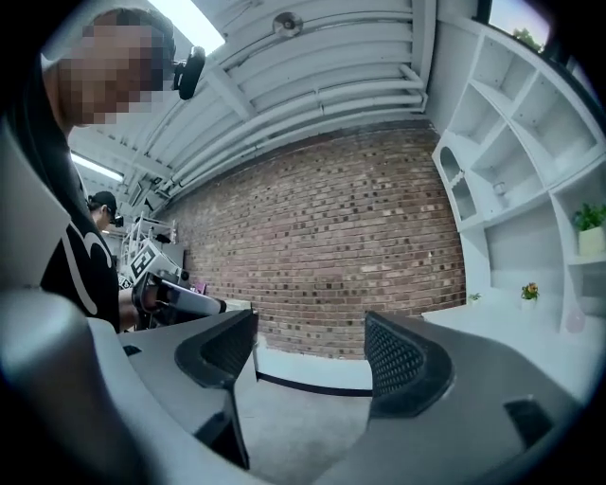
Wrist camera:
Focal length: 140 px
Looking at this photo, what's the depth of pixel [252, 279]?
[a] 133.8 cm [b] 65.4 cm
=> a
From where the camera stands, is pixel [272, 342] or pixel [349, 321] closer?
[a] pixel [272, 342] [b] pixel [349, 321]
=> b
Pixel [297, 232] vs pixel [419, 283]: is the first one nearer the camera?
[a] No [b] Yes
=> a
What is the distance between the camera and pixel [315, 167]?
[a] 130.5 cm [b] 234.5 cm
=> a
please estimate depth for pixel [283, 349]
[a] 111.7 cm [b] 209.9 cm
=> a
